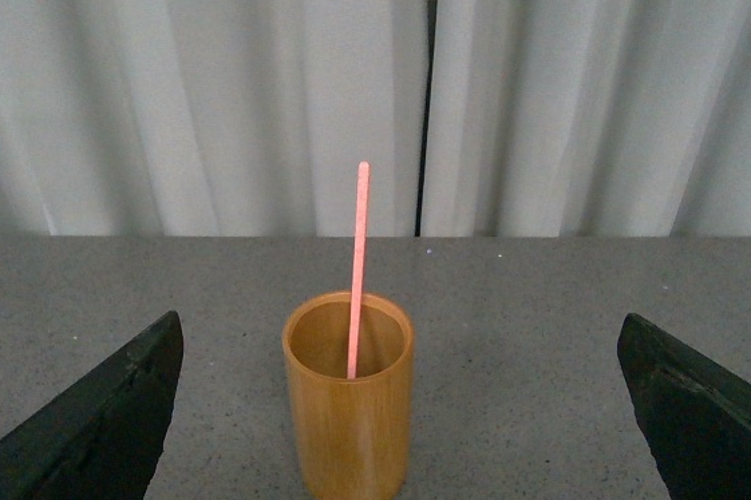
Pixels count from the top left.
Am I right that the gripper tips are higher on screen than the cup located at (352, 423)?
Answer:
yes
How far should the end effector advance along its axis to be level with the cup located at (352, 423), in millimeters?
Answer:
127 mm
